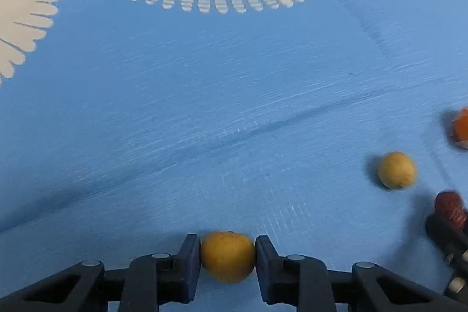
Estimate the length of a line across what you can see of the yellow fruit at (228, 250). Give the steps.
True span ≈ 2.4 cm
Endpoints: (228, 231), (228, 282)
Apparent span = 282 − 231 = 51 px
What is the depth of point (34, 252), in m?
0.167
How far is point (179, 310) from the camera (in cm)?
16.3
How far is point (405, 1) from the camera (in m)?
0.277
